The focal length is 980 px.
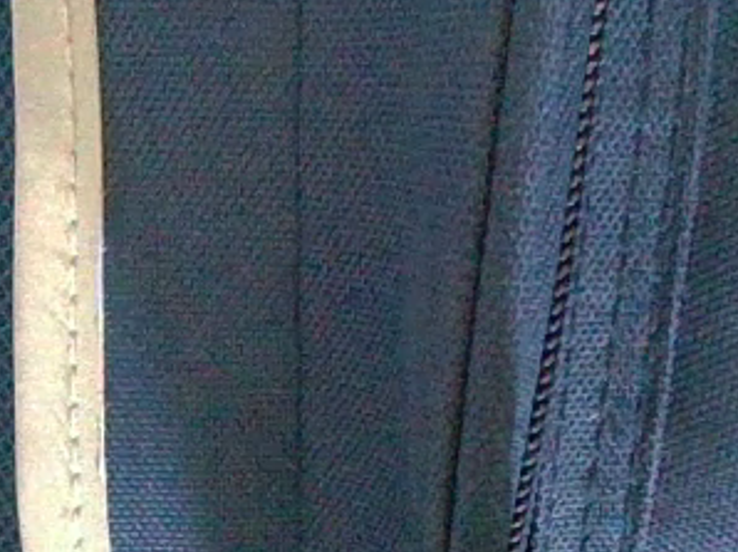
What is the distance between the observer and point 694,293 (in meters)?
0.091

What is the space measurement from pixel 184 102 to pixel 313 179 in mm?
16

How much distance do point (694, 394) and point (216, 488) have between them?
52mm

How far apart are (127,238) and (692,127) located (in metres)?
0.059

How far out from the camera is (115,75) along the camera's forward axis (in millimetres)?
104

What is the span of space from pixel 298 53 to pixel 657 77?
3.7cm

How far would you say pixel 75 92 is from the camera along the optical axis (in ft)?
0.342

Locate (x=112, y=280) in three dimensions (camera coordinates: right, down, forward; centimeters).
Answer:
(-2.7, 0.1, 10.7)

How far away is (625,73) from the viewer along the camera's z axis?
0.277 ft

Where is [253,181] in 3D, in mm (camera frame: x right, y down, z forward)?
(-12, -10, 104)

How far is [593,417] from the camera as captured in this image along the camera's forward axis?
0.294ft

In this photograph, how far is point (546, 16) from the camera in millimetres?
82

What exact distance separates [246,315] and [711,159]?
0.050m

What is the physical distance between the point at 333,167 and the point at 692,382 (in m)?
0.042

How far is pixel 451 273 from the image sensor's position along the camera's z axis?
3.47 inches

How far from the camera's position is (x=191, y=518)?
0.109 m

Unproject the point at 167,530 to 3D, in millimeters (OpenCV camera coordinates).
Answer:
(-22, 28, 109)

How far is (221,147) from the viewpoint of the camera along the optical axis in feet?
0.340
